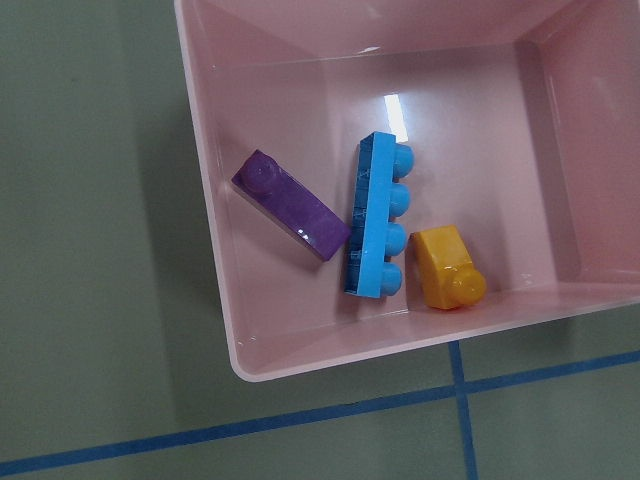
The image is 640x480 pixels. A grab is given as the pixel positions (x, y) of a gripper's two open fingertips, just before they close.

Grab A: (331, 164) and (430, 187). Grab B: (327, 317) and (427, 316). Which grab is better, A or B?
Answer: A

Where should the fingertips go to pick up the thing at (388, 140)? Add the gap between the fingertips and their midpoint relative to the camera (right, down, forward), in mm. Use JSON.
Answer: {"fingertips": [[338, 246], [413, 214]], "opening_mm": 70, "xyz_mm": [47, -10, 384]}

